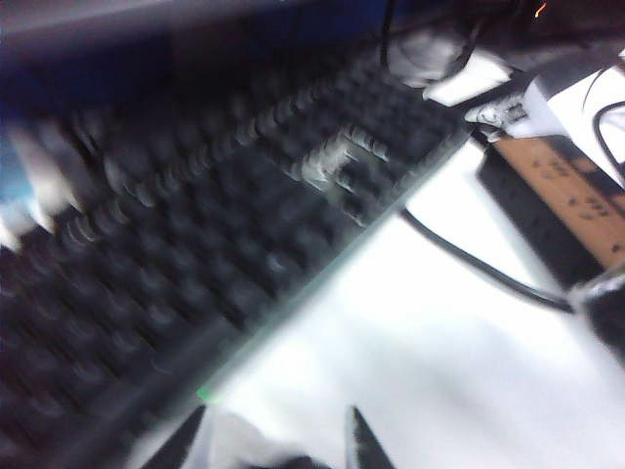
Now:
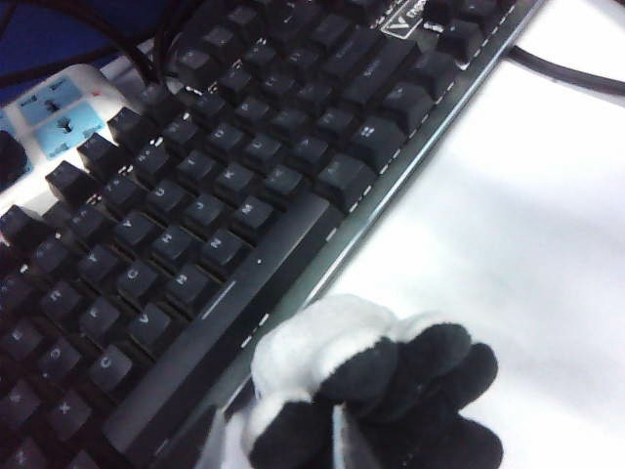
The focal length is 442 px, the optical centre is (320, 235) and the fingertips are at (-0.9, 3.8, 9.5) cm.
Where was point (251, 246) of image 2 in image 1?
[150, 347]
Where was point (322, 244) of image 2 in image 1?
[213, 352]
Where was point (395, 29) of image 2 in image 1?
[315, 181]
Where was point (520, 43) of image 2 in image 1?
[409, 206]
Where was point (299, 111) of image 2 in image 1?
[220, 233]
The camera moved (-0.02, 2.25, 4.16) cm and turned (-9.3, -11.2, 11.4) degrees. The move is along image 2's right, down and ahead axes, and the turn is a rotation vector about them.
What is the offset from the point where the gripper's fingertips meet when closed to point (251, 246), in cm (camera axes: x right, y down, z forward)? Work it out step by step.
Same point in image 1: (150, 347)
Lens distortion: small
Without the rotation = (150, 347) rotated by (9.3, 11.2, -11.4) degrees = (263, 290)
Parallax in y = 290 − 246 = 44 px
Pixels from centre = 290 − 235 = 55 px
Depth = (focal length × move down − pixels from centre × move ahead) / parallax = (442 × 2.25 − 55 × 4.16) / 44 = (994.5 − 228.8) / 44 = 765.7 / 44 = 17.4 cm
Right of the camera = (x − centre x) × depth / focal length = (251 − 320) × 17.4 / 442 = -2.7 cm
Down from the camera = (y − centre y) × depth / focal length = (246 − 235) × 17.4 / 442 = 0.4 cm
From the fingertips = (right, down, depth) − fingertips = (-2.7, 0.4, 17.4) − (-0.9, 3.8, 9.5) = (-1.8, -3.4, 7.9) cm
Between the fingers? no
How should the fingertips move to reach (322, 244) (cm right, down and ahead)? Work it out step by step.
Same point in image 1: (213, 352)
Lens distortion: small
Without the rotation = (213, 352) rotated by (9.3, 11.2, -11.4) degrees = (320, 286)
Parallax in y = 286 − 244 = 42 px
Pixels from centre = 286 − 235 = 51 px
Depth = (focal length × move down − pixels from centre × move ahead) / parallax = (442 × 2.25 − 51 × 4.16) / 42 = (994.5 − 212.16) / 42 = 782.34 / 42 = 18.6 cm
Right of the camera = (x − centre x) × depth / focal length = (322 − 320) × 18.6 / 442 = 0.1 cm
Down from the camera = (y − centre y) × depth / focal length = (244 − 235) × 18.6 / 442 = 0.4 cm
From the fingertips = (right, down, depth) − fingertips = (0.1, 0.4, 18.6) − (-0.9, 3.8, 9.5) = (1.0, -3.4, 9.1) cm
Between the fingers? no
